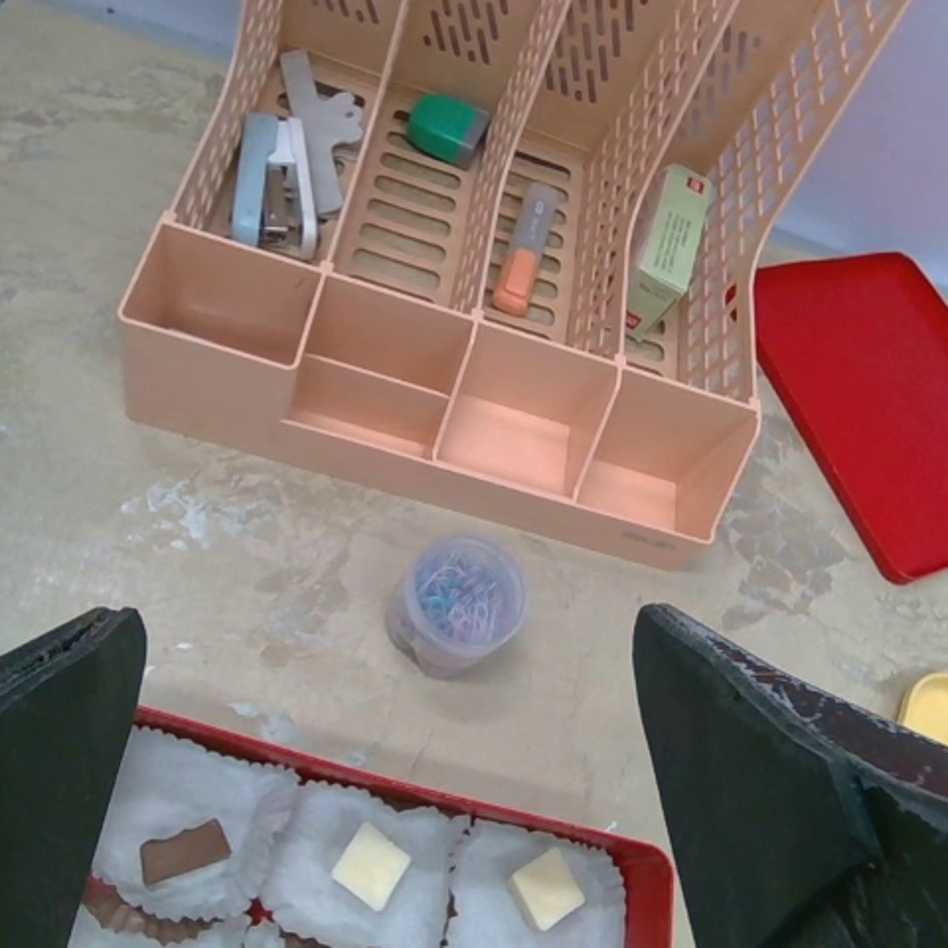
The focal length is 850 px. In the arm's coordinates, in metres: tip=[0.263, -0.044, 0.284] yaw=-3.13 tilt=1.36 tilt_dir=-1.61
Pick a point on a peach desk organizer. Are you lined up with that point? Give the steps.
Peach desk organizer: at (344, 364)
Spot straight below the gripper: (260, 824)
Offset right in the picture ≈ 0.016 m
Offset up in the picture ≈ 0.215 m
Picture right, in the arm's axes = (cos(yaw), sin(yaw)) = (cos(-3.13), sin(-3.13)) = (-1.000, -0.012)
Picture up, in the arm's axes = (-sin(yaw), cos(yaw)) = (0.012, -1.000)
Move = offset right · picture right + offset up · picture up = 0.016 · (-1.000, -0.012) + 0.215 · (0.012, -1.000) = (-0.013, -0.215) m
New position = tip + move = (0.263, -0.044) + (-0.013, -0.215) = (0.250, -0.259) m
Length of the move = √((-0.013)² + (-0.215)²) = 0.215 m
Lined up (within 0.02 m)? 0.215 ≥ 0.02, so no
